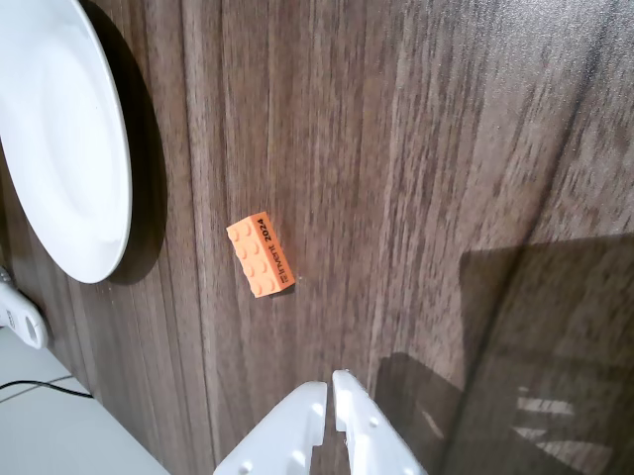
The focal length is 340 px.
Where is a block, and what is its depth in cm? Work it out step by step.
Pixel: (261, 254)
Endpoints: (244, 217), (276, 292)
Size in pixels = √((276 - 244)² + (292 - 217)²) = 82 px
True size ≈ 3.6 cm
Distance = focal length × true size / size in pixels = 340 × 3.6 / 82 = 14.9 cm
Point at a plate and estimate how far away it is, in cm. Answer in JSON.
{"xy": [61, 139], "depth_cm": 24.8}
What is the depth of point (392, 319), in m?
0.131
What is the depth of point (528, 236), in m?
0.097
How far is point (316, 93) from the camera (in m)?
0.127
